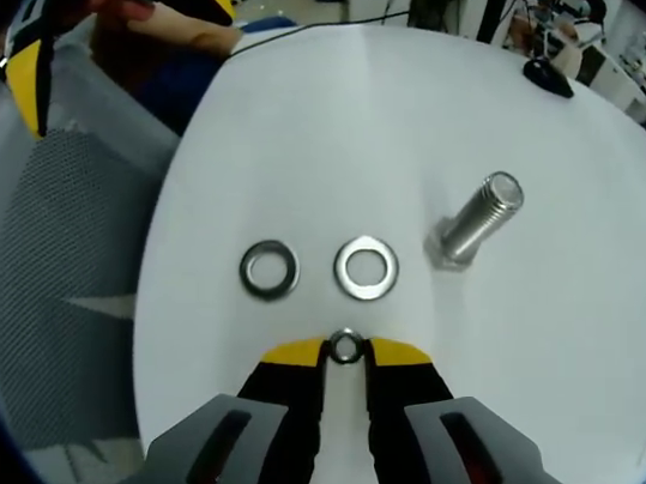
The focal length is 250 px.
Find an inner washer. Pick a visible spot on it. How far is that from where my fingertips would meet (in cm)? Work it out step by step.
Where the fingertips would meet: pixel (342, 345), depth: about 12.5 cm
Inner washer: pixel (366, 242), depth: about 14.5 cm
Ahead = object depth - fingertip depth = 14.5 - 12.5 = 2.0 cm
Right of the fingertips: about 1.4 cm
Down from the fingertips: about -5.4 cm
Distance = sqrt(ahead^2 + right^2 + down^2) = sqrt(2.0^2 + 1.4^2 + (-5.4)^2) = 5.9 cm
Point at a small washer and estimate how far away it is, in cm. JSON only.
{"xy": [270, 247], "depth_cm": 14.5}
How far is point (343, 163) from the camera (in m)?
0.171
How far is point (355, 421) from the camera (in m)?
0.104
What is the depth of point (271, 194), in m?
0.162
